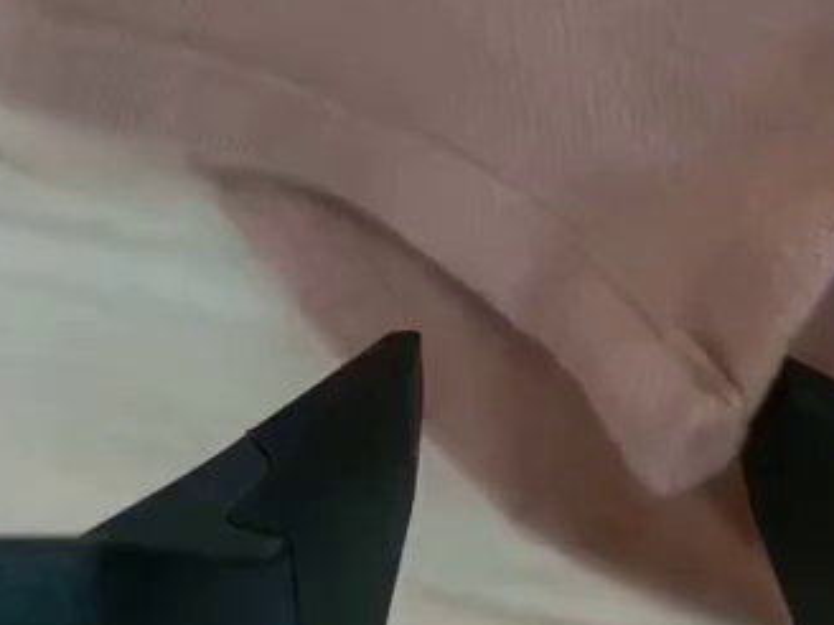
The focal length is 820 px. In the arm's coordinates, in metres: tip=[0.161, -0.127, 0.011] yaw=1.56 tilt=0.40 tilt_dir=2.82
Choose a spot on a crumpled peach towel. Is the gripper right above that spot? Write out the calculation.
Crumpled peach towel: at (710, 72)
Where the gripper would land: (583, 371)
Offset right in the image ≈ 0.018 m
Offset up in the image ≈ 0.040 m
Image right, in the arm's axes = (cos(yaw), sin(yaw)) = (cos(1.56), sin(1.56)) = (0.011, 1.000)
Image up, in the arm's axes = (-sin(yaw), cos(yaw)) = (-1.000, 0.011)
Move = offset right × image right + offset up × image up = 0.018 × (0.011, 1.000) + 0.040 × (-1.000, 0.011) = (-0.040, 0.018) m
Goal = tip + move = (0.161, -0.127) + (-0.040, 0.018) = (0.121, -0.109) m
Distance to move = √((-0.040)² + 0.018²) = 0.044 m
Lined up (within 0.02 m)? 0.044 ≥ 0.02, so no
